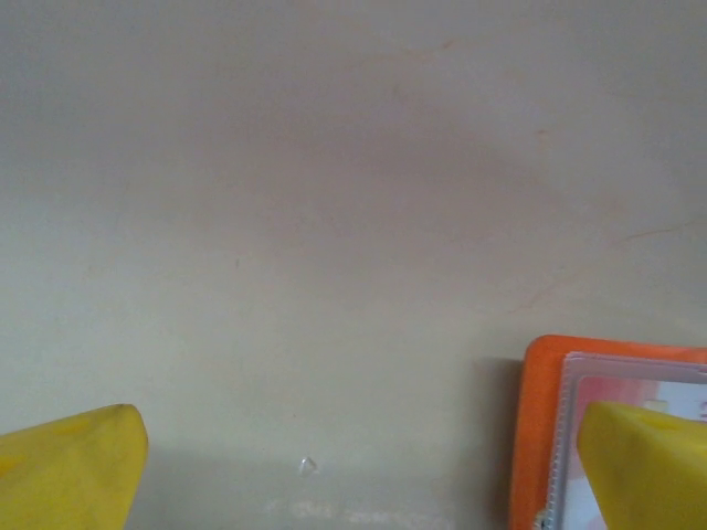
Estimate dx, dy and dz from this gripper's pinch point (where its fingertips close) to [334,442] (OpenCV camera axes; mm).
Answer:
(-8, 20, 41)

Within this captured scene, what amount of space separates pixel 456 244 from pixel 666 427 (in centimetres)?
7.6

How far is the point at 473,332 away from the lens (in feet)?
0.455

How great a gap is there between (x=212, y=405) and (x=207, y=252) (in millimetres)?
47

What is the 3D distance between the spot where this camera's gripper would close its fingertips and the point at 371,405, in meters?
0.044

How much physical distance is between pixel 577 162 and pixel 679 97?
0.142 ft

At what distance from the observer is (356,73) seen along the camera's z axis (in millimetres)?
140

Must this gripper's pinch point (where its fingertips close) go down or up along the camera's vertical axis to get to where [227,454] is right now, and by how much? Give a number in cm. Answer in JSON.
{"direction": "down", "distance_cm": 2.4}

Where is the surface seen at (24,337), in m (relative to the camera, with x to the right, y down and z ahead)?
(-0.101, 0.022, 0.132)

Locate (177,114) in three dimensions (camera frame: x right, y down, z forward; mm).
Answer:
(-56, -48, 137)

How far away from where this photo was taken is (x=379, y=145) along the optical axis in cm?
14.0

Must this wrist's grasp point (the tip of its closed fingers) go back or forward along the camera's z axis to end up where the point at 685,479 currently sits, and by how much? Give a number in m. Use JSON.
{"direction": "back", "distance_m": 0.029}

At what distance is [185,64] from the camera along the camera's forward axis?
0.138 metres

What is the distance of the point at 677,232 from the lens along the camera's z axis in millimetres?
144

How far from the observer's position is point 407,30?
142 mm

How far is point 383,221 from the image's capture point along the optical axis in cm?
13.9

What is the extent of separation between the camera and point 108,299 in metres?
0.133

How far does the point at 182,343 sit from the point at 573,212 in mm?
132

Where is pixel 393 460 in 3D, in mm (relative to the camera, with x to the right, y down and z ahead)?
(12, 62, 135)

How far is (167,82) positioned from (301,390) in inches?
4.18

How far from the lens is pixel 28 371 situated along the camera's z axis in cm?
13.1
